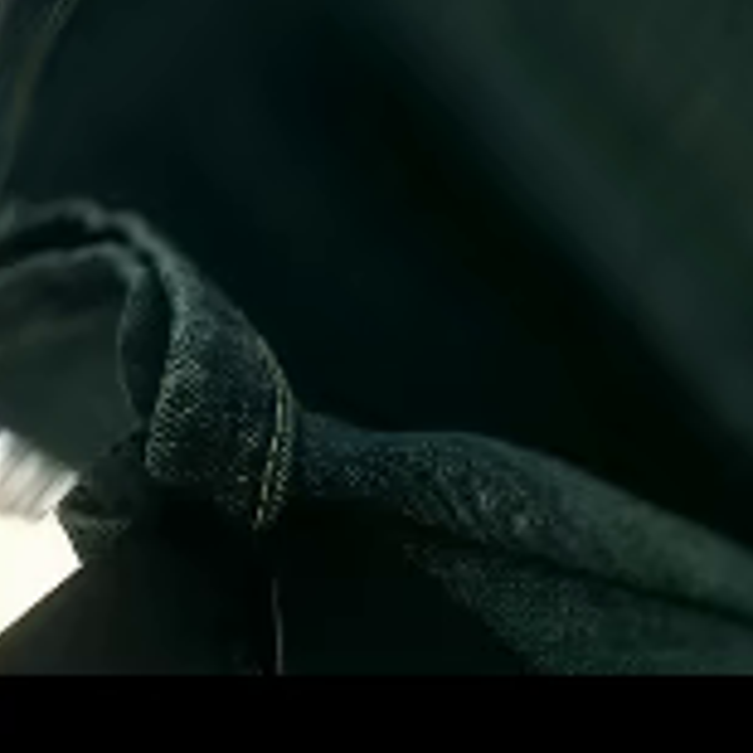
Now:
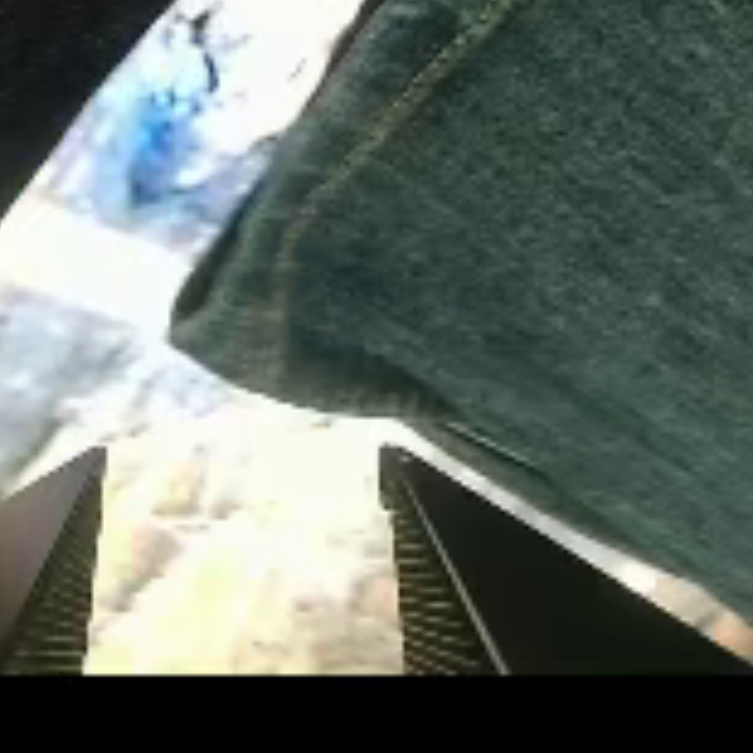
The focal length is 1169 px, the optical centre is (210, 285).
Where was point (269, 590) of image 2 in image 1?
[26, 584]
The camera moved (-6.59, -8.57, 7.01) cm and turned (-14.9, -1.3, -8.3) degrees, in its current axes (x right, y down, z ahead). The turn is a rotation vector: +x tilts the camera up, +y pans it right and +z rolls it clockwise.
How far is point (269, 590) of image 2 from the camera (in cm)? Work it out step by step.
In image 1: (26, 584)
Lens distortion: small
Without the rotation = (26, 584) rotated by (14.9, 1.3, 8.3) degrees = (40, 248)
Parallax in y = 248 − 590 = -342 px
Pixels from centre = 248 − 285 = -37 px
Depth = (focal length × move down − pixels from centre × move ahead) / parallax = (1169 × (-8.57) − (-37) × 7.01) / (-342) = (-10018.33 − (-259.37)) / (-342) = -9758.96 / (-342) = 28.5 cm
